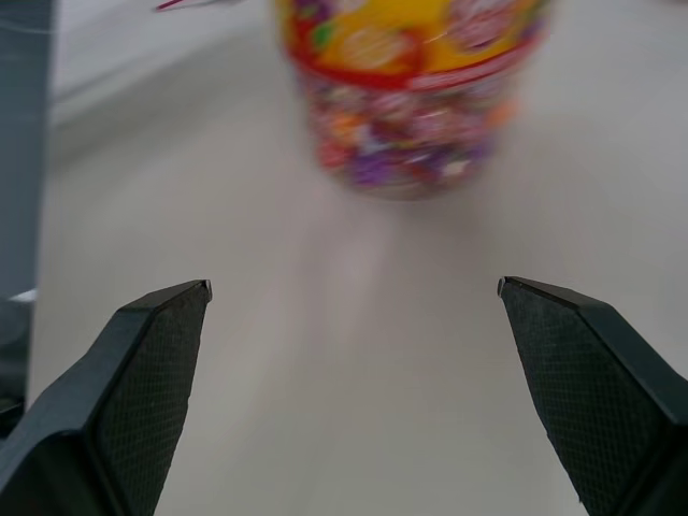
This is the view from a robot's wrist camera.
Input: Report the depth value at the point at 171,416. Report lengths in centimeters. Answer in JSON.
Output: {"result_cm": 7.6}
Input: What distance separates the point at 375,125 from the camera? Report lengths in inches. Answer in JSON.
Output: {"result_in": 8.8}
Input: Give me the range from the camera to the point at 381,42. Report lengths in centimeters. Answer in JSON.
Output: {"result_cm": 18.2}
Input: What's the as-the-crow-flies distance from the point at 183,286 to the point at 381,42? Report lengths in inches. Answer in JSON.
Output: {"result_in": 5.6}
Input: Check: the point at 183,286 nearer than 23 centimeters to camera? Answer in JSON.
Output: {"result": true}
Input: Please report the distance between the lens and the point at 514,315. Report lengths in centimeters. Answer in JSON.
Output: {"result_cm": 9.7}
